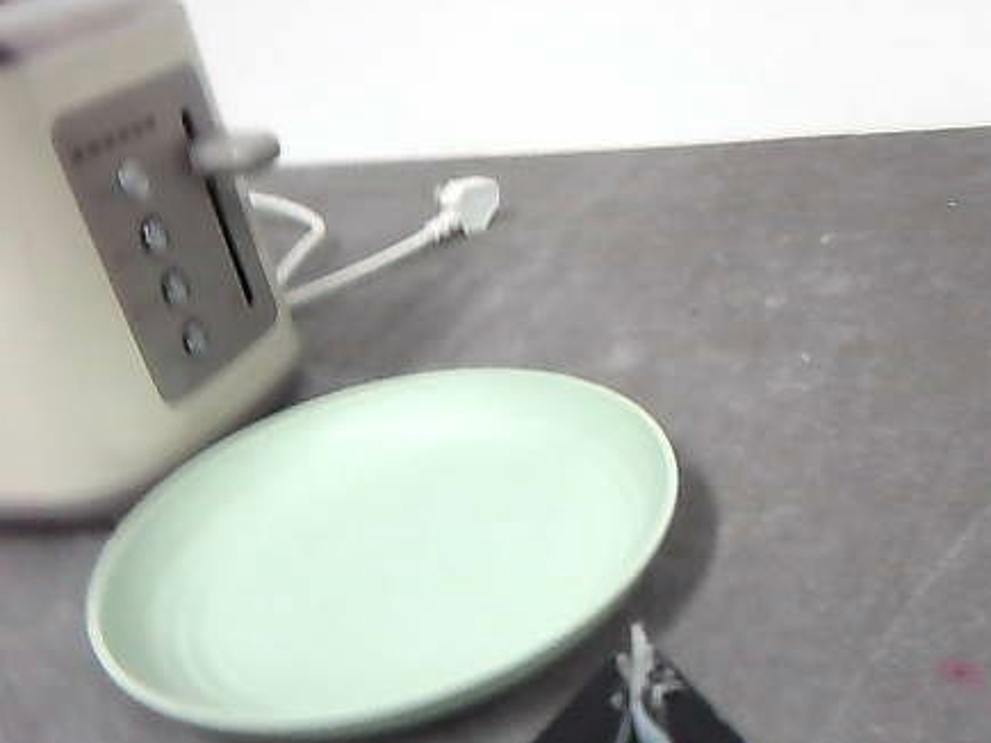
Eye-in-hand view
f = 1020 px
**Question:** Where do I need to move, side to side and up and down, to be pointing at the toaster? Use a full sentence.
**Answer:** Along its own axes, the gripper should go toward the toaster by 0.198 m to the left and 0.016 m up.

